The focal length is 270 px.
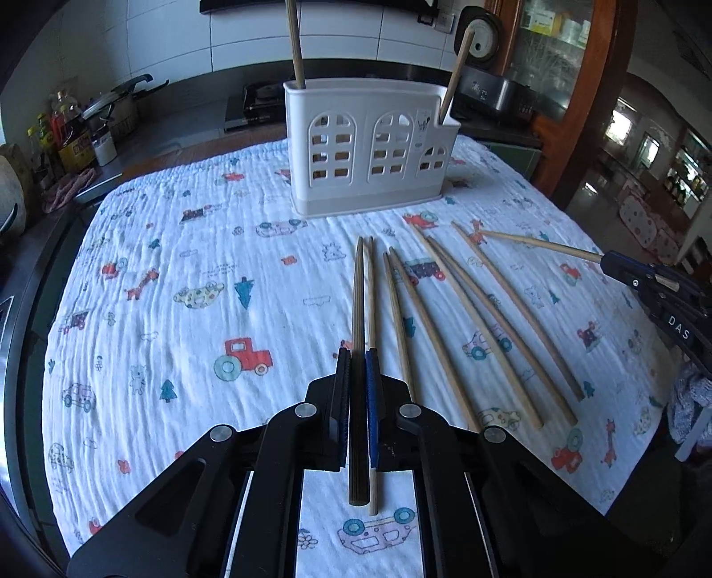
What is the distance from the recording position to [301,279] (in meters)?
0.238

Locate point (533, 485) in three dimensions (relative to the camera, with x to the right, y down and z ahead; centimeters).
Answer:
(4.2, 4.8, 4.3)

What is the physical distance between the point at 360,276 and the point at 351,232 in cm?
6.4

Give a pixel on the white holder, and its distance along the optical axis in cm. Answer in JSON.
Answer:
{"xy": [369, 151], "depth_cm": 25.1}

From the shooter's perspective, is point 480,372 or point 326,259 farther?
point 326,259

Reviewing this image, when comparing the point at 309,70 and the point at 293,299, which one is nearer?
the point at 293,299

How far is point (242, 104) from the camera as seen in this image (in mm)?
644

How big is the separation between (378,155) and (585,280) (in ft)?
1.029

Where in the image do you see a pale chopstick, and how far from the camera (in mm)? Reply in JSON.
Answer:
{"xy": [371, 284], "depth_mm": 235}

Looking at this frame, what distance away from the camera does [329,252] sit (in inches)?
10.30

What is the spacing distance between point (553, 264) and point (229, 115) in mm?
804

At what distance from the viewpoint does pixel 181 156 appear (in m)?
0.406

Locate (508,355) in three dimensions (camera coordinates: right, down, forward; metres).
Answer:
(0.127, 0.058, 0.205)

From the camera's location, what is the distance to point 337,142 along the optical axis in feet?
0.769

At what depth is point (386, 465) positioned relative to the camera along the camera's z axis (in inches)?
2.42

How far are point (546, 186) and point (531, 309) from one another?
3.291ft

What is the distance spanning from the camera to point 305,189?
0.884 feet

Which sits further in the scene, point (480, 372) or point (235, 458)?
point (480, 372)

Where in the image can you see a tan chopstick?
[538, 242]

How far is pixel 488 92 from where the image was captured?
0.742 metres

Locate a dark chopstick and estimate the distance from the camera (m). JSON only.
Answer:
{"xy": [358, 302], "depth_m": 0.225}

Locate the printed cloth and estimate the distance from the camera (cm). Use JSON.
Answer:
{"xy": [178, 266], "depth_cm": 23.7}
